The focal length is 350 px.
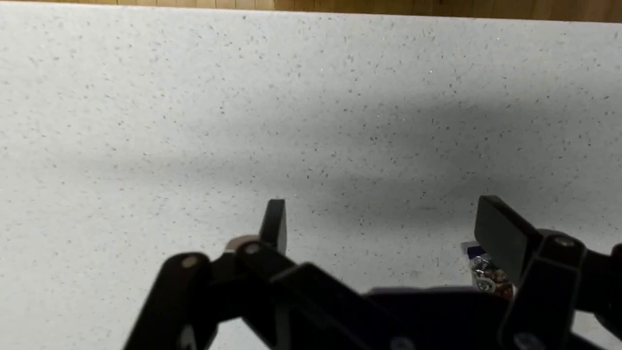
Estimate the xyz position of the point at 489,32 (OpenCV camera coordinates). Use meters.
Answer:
(0.133, -0.105, 0.270)

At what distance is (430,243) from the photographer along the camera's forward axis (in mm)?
336

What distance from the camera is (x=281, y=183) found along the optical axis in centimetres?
31.5

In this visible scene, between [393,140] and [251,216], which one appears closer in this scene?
[393,140]

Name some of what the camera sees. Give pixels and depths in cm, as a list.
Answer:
- candy bar [483,272]: 33.4 cm

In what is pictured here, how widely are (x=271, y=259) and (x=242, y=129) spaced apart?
20.6 centimetres

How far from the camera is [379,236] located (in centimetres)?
33.3

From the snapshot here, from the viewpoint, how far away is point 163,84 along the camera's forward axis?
0.936 feet

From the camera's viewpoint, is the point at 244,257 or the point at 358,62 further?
the point at 358,62

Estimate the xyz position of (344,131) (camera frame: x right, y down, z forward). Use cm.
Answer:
(2.6, -3.4, 29.8)

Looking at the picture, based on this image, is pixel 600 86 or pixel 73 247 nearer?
pixel 600 86

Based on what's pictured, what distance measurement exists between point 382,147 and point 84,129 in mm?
252

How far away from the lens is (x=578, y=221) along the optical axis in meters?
0.327

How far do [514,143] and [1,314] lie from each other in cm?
52.9

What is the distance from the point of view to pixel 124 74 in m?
0.283

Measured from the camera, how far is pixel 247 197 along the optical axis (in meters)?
0.320

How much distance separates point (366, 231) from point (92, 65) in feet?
0.884

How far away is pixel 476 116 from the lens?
0.960 ft
